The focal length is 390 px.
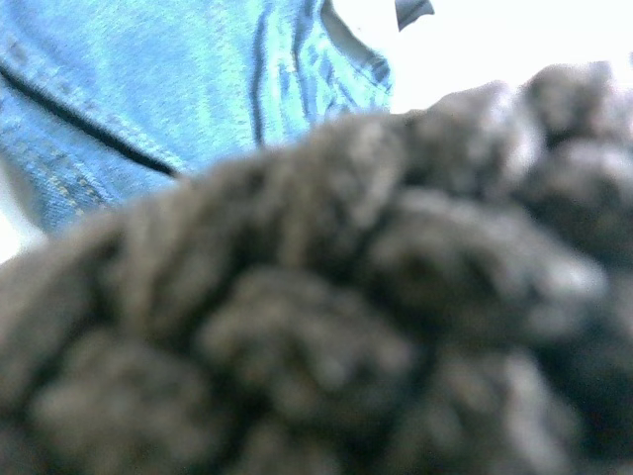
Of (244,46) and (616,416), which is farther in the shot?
(244,46)

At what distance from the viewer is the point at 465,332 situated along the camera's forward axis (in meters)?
0.045

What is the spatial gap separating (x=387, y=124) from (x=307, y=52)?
12.47 inches

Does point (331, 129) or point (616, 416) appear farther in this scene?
point (331, 129)

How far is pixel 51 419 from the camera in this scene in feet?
0.160

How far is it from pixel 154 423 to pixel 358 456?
0.081 feet

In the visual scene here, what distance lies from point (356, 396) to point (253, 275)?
2.0 centimetres

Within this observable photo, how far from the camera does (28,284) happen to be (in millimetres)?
58

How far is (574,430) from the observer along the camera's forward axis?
4.2 cm

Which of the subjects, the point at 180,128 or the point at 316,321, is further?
the point at 180,128

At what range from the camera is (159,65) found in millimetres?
198

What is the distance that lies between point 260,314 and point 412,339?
1.9cm

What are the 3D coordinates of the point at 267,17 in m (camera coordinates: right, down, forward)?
(-0.037, -0.165, 0.294)

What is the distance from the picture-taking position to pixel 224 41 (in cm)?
24.6

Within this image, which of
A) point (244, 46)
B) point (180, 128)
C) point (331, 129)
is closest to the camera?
point (331, 129)

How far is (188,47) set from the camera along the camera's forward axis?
0.218 metres

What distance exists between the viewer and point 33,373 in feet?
0.170

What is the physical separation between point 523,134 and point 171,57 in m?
0.202

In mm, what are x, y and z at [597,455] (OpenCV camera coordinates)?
(30, 23, 41)

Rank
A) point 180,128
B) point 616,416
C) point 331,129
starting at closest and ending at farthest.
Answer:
point 616,416 < point 331,129 < point 180,128

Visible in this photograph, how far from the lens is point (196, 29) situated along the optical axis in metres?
0.226

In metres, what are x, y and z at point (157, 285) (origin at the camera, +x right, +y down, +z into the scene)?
(-0.022, 0.007, 0.053)
